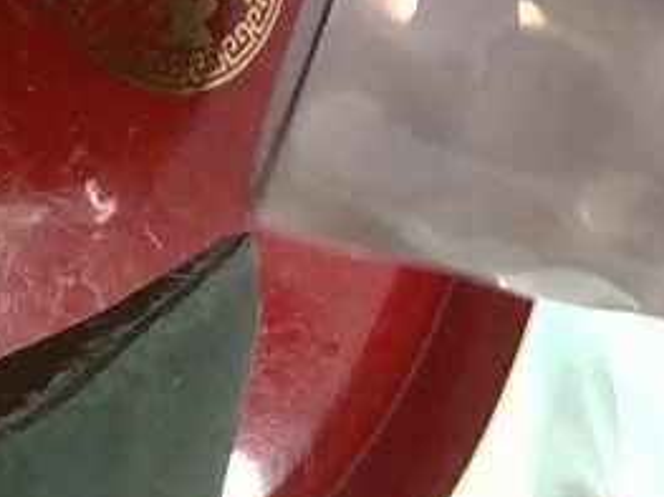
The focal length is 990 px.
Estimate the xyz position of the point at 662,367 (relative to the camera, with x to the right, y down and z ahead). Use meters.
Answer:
(0.163, 0.060, 0.476)

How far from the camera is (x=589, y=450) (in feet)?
1.30

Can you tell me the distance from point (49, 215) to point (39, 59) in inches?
1.02

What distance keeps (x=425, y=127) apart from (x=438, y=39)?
0.46 inches

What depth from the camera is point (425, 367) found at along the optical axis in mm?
274

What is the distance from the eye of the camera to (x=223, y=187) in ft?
0.68

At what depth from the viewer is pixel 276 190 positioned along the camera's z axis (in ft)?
0.43

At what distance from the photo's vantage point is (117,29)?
182mm

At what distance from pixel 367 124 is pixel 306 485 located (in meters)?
0.13

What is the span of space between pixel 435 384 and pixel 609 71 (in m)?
0.16

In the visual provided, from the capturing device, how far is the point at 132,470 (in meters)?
0.11

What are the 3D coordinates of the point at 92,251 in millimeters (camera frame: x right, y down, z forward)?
(-41, 0, 183)

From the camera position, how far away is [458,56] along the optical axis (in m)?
0.12

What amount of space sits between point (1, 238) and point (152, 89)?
0.131ft

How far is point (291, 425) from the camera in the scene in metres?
0.23

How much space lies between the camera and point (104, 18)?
0.588ft

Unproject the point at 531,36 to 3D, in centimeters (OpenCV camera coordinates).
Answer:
(2.5, -2.7, 12.2)
